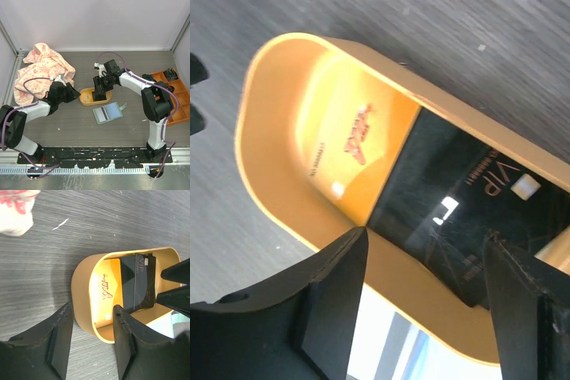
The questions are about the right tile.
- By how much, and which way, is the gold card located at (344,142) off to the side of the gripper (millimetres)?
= 45 left
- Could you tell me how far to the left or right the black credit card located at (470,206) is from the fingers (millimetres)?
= 24 right
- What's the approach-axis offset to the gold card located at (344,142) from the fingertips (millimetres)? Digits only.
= 64
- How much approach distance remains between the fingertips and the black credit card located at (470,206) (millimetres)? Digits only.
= 25
